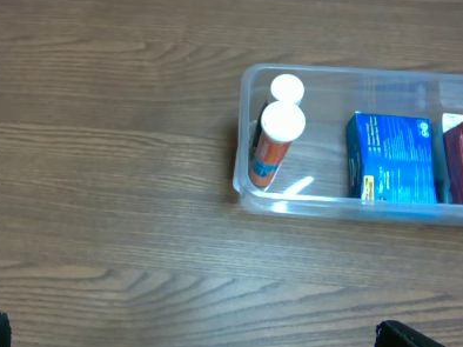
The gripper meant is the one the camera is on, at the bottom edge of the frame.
Measured sideways from the fingers, the position of the white cap at pixel <284, 121> is 7.4 cm to the right.
From the lens, the blue box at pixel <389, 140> is about 40.6 cm away.
The container at pixel <420, 94> lies roughly 39.2 cm from the fingertips.
